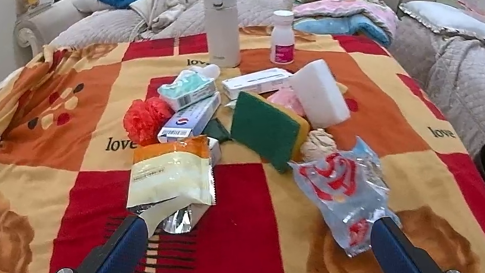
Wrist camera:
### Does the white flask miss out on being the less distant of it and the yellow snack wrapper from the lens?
yes

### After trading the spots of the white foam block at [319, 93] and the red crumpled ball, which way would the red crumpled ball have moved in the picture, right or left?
right

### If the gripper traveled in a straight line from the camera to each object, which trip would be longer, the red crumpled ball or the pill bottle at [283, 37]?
the pill bottle

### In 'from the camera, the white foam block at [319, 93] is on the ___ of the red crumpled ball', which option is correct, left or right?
right

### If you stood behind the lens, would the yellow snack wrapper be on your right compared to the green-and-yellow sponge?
no

